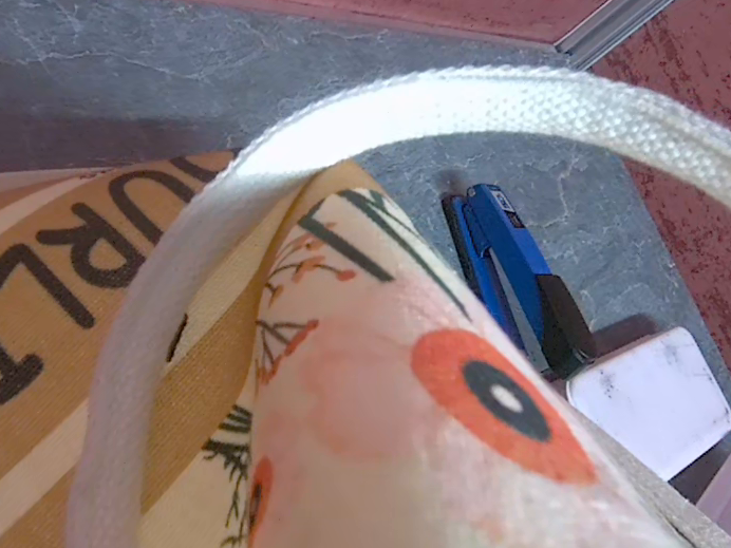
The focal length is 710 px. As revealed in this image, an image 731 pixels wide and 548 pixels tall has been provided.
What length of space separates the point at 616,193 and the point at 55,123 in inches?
22.45

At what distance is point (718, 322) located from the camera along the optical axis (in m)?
0.813

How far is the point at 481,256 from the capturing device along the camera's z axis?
21.51 inches

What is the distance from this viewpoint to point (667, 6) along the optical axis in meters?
0.817

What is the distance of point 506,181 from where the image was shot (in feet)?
2.102

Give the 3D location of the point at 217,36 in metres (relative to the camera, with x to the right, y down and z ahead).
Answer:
(-0.105, -0.155, 0.484)

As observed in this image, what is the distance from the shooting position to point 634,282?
0.710 metres

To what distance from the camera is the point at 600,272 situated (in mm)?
677

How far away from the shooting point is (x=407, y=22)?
651mm

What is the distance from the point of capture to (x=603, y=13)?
833mm

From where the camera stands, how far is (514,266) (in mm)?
530

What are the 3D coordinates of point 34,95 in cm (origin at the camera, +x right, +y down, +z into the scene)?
(-18.6, -9.4, 37.3)

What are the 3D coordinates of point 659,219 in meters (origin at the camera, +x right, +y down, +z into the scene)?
(0.311, -0.057, 0.841)
